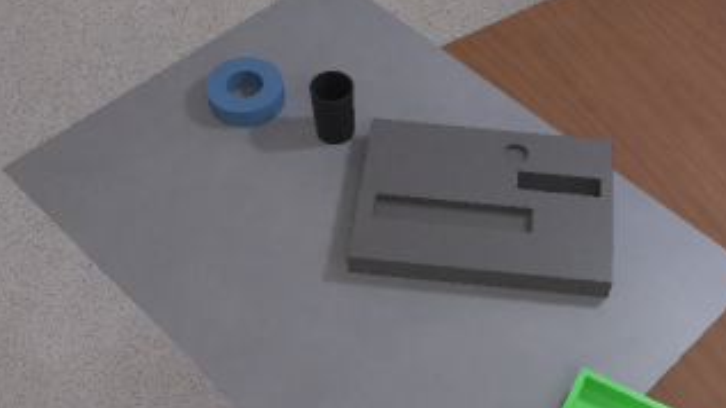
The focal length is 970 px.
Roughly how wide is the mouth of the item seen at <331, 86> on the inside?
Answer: About 3.3 centimeters.
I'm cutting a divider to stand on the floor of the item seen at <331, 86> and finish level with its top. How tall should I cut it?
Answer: About 5.0 centimeters.
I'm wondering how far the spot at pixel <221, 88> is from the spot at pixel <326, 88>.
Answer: About 9.5 centimeters.
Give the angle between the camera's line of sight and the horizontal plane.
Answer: About 52 deg.
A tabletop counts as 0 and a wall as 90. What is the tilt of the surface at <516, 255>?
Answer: About 0 deg.
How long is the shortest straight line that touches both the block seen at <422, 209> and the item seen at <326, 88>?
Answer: About 1.6 centimeters.
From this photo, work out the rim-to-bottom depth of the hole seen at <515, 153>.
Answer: About 0.6 centimeters.
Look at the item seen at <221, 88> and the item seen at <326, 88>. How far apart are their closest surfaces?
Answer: About 3.6 centimeters.
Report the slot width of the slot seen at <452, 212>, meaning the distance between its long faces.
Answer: About 2.4 centimeters.
